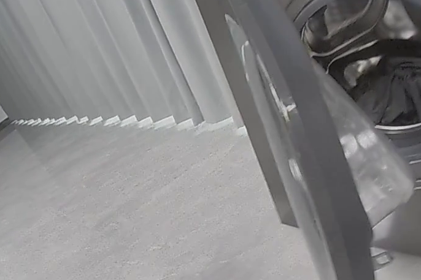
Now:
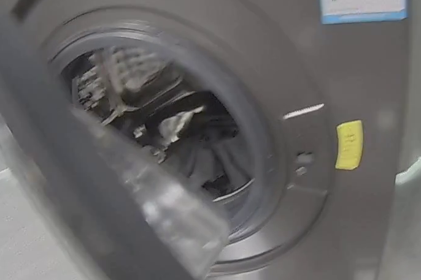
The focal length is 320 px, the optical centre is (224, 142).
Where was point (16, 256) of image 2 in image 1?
[191, 186]
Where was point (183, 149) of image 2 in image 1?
[379, 87]
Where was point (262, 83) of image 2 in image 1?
out of view
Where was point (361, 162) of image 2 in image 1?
out of view
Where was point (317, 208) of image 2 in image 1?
out of view
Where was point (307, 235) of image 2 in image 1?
out of view
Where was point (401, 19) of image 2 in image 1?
out of view
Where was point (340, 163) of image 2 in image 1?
out of view
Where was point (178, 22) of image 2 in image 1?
out of view
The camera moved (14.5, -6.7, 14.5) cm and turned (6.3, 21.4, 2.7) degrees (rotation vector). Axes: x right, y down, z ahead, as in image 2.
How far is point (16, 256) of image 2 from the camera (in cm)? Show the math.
Same point in image 1: (191, 186)
Lens distortion: too large to triangulate
Estimated depth ≈ 91.4 cm
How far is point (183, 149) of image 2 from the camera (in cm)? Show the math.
Same point in image 1: (379, 87)
Lens distortion: too large to triangulate
Estimated depth ≈ 57.3 cm
